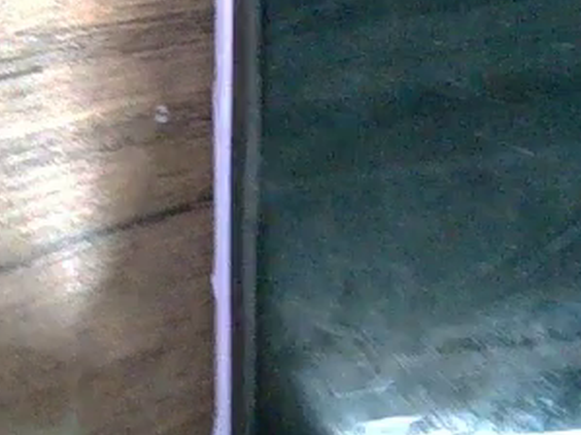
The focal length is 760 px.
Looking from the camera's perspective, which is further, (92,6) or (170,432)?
(170,432)

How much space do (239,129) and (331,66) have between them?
0.014 metres

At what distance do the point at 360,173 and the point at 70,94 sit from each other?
3.4 centimetres

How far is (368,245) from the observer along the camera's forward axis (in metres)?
0.094

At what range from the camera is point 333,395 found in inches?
3.79

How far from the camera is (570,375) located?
103 mm

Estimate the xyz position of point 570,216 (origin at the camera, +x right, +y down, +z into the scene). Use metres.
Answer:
(0.036, 0.000, 0.098)

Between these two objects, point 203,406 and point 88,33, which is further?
point 203,406

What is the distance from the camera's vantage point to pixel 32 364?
9.0 centimetres

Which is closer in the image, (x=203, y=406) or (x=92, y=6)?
(x=92, y=6)

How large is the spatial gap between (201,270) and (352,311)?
0.022 m

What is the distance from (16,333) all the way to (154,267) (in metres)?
0.019

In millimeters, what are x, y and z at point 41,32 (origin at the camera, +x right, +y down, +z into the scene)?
(-26, -20, 83)

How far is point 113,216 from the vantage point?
0.093m

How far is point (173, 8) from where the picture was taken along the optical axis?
9.2 cm

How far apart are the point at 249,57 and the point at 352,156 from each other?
17 mm

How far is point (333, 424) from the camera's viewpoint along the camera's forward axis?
3.82 inches

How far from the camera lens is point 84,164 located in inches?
3.50

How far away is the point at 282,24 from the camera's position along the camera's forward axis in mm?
88

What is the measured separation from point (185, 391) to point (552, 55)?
2.56 inches

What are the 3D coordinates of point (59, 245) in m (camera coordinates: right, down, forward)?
(-0.027, 0.003, 0.089)
